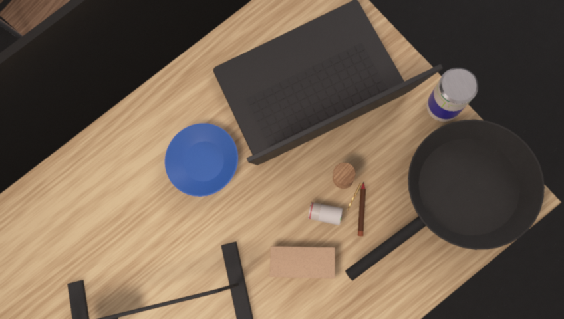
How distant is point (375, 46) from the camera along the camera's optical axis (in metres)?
0.978

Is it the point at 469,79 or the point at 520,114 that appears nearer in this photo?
the point at 469,79

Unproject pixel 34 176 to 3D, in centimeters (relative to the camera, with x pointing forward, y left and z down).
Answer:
(100.6, 51.7, 3.6)

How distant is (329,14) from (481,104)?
0.865 metres

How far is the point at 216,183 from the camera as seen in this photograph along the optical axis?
0.954 metres

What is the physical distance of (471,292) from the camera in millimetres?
1518

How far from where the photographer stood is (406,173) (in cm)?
93.4

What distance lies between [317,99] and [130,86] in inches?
23.18

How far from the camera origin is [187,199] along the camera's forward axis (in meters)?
0.965

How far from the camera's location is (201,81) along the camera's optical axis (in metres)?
1.012

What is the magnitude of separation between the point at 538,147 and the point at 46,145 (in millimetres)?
1502

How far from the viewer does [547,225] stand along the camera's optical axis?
60.46 inches

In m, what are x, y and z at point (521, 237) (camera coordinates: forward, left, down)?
(1.536, -0.766, 0.250)

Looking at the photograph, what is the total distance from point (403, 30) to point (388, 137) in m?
0.895

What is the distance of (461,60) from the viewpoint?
1.669 meters

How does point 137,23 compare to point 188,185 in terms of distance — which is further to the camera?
point 137,23

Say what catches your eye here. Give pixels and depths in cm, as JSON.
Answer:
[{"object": "can", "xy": [451, 94], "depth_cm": 83.1}, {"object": "battery", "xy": [325, 213], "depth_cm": 90.0}, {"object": "laptop", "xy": [311, 81], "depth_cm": 97.5}, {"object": "box", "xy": [302, 262], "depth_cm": 88.7}]

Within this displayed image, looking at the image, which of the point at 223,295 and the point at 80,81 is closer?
the point at 223,295
